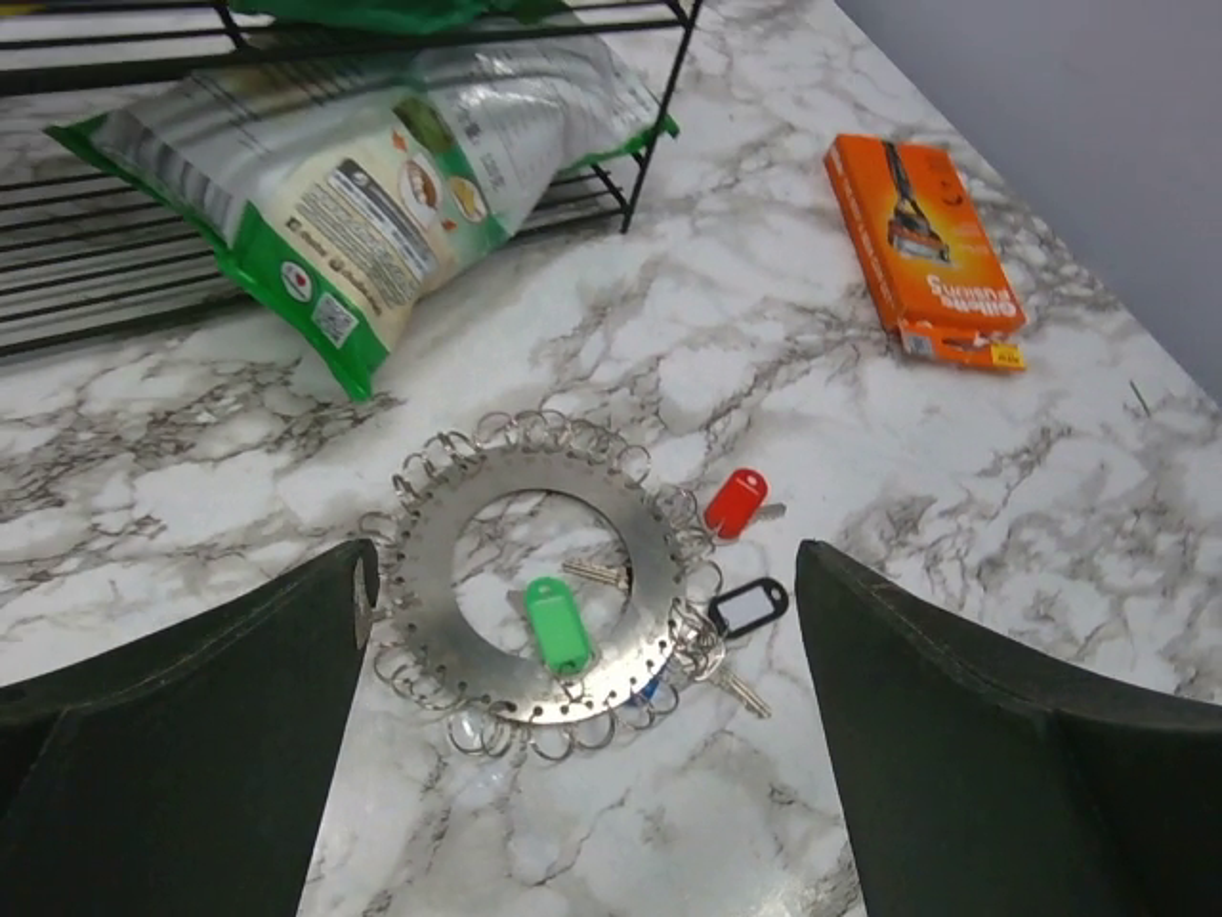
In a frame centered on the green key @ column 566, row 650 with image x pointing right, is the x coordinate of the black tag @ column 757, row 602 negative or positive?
positive
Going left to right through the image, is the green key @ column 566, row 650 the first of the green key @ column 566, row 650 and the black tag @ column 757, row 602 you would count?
yes
